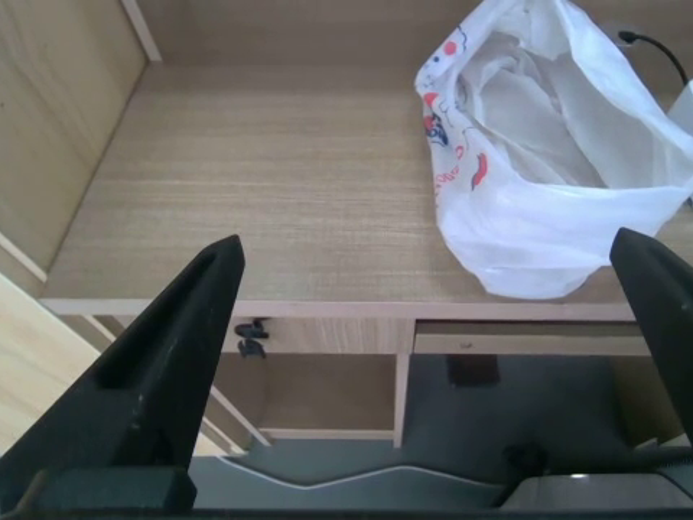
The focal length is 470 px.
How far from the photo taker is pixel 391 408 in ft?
2.931

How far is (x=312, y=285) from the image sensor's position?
0.390 meters

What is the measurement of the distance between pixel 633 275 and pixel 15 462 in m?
0.129

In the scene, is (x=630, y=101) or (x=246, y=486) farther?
(x=246, y=486)

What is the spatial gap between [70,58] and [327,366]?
2.216 feet

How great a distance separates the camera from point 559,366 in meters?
1.039

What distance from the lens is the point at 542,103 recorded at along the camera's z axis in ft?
1.578

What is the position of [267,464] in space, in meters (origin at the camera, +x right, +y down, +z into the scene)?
(-0.159, 0.419, 0.974)

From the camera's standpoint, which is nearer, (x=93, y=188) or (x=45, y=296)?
(x=45, y=296)

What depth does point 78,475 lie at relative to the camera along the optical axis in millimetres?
68

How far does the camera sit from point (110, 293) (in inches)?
15.67

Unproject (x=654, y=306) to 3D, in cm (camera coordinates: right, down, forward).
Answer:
(7.0, 1.1, 10.2)

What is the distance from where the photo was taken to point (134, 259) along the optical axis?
0.415 m

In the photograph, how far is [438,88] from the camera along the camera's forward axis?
0.492 metres

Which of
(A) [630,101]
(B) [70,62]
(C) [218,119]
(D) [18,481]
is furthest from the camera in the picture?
(C) [218,119]

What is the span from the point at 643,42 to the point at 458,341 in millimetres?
450

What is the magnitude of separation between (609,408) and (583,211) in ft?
2.875

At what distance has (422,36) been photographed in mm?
588

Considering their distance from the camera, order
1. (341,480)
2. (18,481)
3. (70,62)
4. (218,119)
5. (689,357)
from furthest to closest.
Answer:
(341,480) > (218,119) > (70,62) > (689,357) > (18,481)

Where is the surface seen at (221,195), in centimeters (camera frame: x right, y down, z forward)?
(-11.5, -5.9, 45.0)

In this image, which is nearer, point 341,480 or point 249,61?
point 249,61

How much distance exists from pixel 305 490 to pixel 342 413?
0.186m

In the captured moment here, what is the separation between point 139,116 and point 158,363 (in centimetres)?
49.9
